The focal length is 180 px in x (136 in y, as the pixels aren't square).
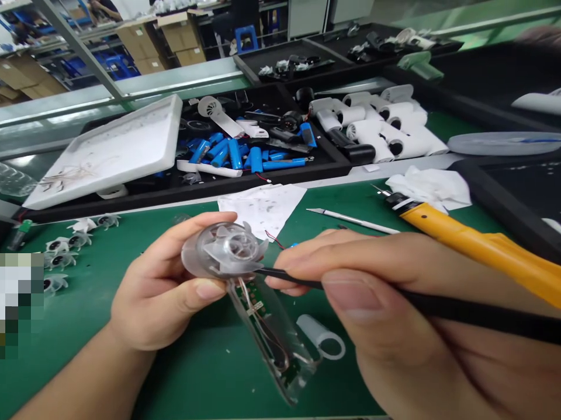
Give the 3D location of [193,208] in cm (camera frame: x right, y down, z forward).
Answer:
(-14.1, -0.3, 27.8)

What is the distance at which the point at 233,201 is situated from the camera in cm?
28.1

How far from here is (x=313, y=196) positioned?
11.39 inches

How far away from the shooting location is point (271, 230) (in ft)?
0.84

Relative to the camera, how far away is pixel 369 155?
31.2cm

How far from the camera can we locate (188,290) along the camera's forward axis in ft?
0.33

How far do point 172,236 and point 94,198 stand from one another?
0.29 metres

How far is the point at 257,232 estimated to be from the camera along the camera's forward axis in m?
0.26

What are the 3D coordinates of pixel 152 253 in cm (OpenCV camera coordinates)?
(-8.1, 3.7, 10.3)

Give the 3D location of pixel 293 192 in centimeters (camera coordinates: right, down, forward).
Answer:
(1.8, -3.6, 29.3)

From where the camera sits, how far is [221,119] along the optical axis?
1.058ft

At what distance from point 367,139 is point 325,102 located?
16.5 cm

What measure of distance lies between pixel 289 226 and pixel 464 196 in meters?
0.22

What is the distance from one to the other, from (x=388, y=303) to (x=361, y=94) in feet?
1.68

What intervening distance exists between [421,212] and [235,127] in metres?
0.32

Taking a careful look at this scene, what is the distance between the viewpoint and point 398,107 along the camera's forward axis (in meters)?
0.38

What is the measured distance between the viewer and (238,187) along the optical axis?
271 mm
